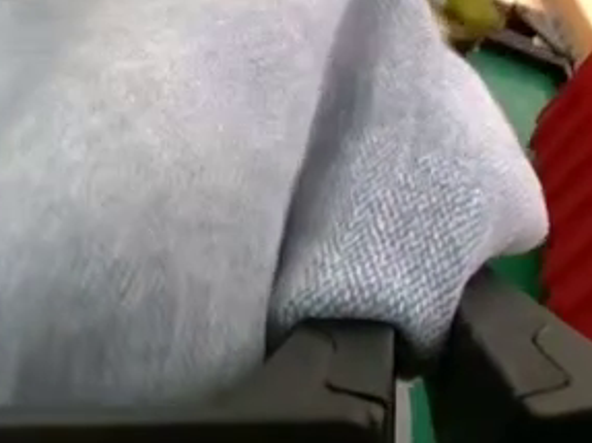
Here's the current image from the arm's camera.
[request] In the actual world, the point at (541, 266) is how far from the point at (456, 301)? Tell me briefly.
[reply] The distance is about 0.383 m.
[request] Along the viewing direction, how far away is the point at (506, 5)? Tell me briefly.
[reply] 0.618 m, roughly.
[request] Which is further into the scene, the point at (541, 312) or the point at (258, 73)? Tell me briefly.
[reply] The farther one is the point at (258, 73).
